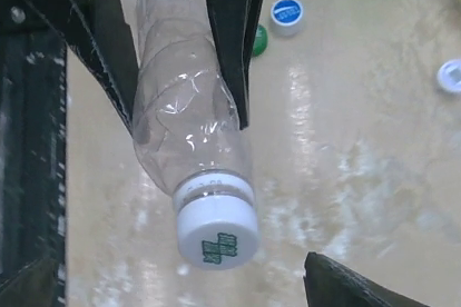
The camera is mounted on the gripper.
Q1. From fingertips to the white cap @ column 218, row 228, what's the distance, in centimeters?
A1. 1.9 centimetres

